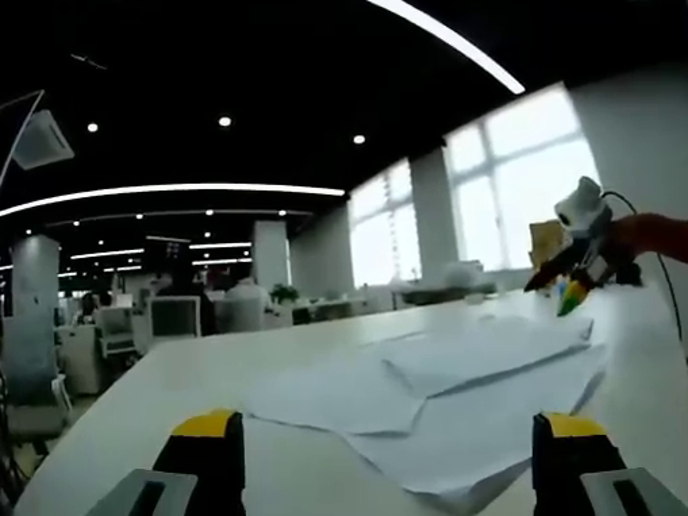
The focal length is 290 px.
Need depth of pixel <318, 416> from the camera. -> Roughly 0.242 m.
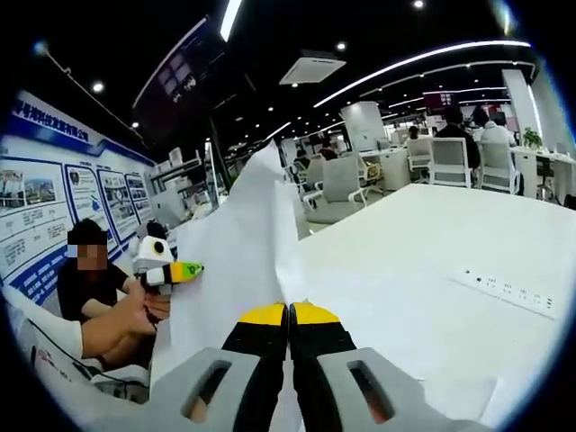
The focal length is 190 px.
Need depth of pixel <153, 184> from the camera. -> Roughly 4.021 m.
